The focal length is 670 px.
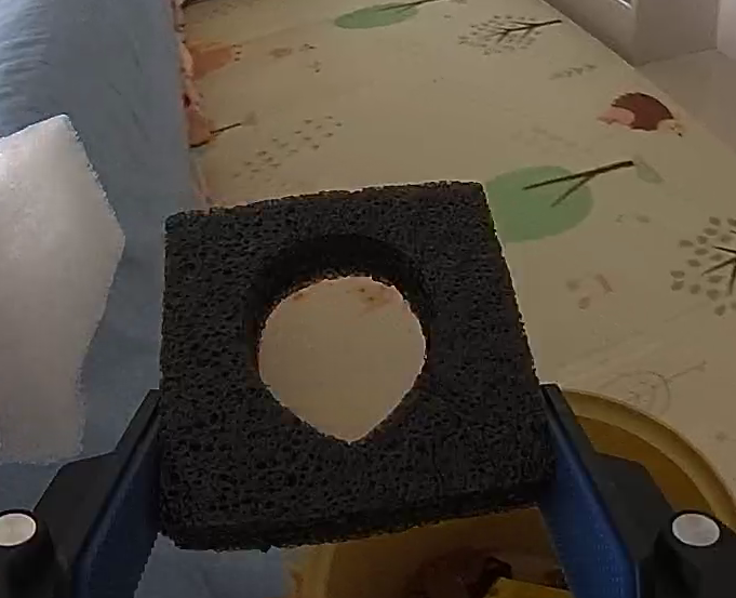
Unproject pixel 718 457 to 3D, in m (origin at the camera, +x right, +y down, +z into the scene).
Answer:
(0.386, 0.183, 0.650)

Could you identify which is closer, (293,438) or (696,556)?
(696,556)

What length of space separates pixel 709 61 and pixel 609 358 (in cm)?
81.4

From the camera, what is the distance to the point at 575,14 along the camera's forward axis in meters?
1.332

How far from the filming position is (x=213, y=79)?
52.86 inches

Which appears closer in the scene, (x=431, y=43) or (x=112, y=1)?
(x=112, y=1)

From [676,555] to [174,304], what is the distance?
0.305 ft

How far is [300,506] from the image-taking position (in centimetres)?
9.7

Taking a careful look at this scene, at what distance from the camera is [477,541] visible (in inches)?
22.88

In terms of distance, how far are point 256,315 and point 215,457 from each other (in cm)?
3.1

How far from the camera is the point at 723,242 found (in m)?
0.853

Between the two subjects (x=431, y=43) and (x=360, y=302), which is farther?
(x=431, y=43)

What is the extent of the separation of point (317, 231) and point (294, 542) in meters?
0.059

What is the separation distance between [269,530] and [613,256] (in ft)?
2.791

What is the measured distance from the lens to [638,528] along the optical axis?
0.078 metres

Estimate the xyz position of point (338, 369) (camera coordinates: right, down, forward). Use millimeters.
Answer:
(-35, 86, 805)

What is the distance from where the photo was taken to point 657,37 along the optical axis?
3.866 feet

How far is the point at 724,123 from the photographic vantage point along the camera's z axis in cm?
103.7

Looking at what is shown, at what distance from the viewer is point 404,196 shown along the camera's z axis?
135 mm

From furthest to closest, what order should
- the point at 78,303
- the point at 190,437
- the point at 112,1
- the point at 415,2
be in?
1. the point at 415,2
2. the point at 112,1
3. the point at 78,303
4. the point at 190,437

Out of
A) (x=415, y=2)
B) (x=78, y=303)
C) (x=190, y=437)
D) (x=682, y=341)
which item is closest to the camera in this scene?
(x=190, y=437)

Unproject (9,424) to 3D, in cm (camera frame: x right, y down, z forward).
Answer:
(-7.7, 2.9, 12.8)

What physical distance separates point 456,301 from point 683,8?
1324 millimetres
